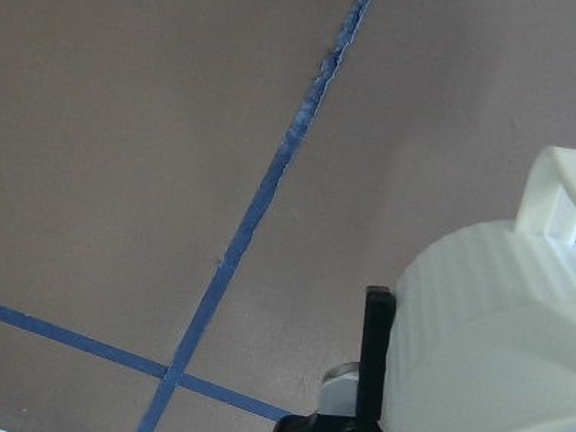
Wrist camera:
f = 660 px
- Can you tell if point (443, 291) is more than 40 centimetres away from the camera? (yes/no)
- No.
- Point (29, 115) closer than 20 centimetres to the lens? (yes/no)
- No.
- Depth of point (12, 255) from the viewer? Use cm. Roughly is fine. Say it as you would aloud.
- Thirty-nine centimetres.
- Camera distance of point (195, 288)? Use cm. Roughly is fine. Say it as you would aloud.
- Forty centimetres.
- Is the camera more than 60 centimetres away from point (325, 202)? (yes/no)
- No.
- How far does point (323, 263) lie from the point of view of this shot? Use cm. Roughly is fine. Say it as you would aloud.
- Thirty-nine centimetres.
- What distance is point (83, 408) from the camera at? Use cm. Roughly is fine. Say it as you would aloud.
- Forty-three centimetres.
